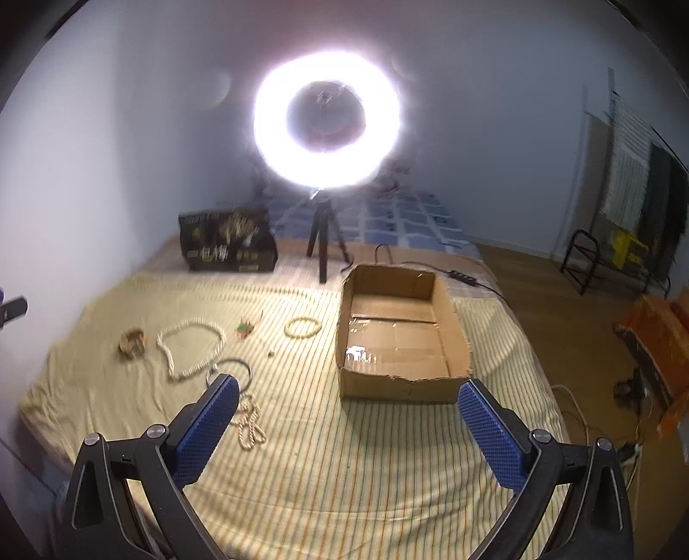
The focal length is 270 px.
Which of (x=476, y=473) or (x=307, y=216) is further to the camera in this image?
(x=307, y=216)

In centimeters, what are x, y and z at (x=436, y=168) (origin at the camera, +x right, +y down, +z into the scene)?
(60.9, -88.1, 155.0)

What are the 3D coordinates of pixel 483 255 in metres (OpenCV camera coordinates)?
(0.932, -0.297, 1.608)

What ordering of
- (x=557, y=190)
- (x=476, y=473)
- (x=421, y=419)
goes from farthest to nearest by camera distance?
(x=557, y=190) → (x=421, y=419) → (x=476, y=473)

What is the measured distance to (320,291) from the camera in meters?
0.530

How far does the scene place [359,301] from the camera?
1.635ft

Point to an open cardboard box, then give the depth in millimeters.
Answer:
[401, 336], 427 millimeters

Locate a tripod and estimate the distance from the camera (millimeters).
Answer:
(323,233), 557 millimeters

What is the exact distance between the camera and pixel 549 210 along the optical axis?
1526 millimetres

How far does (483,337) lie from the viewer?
42.7 centimetres

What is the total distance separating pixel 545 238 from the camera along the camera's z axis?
1.654 m

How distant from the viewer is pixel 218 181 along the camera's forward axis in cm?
93.1

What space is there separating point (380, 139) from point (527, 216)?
178.5cm

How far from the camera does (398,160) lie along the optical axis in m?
1.114

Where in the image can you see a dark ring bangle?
[235, 371]

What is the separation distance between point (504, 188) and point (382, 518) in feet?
6.576

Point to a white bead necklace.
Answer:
[190,345]

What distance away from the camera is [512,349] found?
1.312 ft

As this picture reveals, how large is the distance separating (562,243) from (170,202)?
8.425 ft

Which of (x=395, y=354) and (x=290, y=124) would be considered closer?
(x=395, y=354)

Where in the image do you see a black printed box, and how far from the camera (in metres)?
(228, 240), 0.555 metres

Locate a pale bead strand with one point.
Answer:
[250,420]

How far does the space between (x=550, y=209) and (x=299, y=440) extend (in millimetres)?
2233
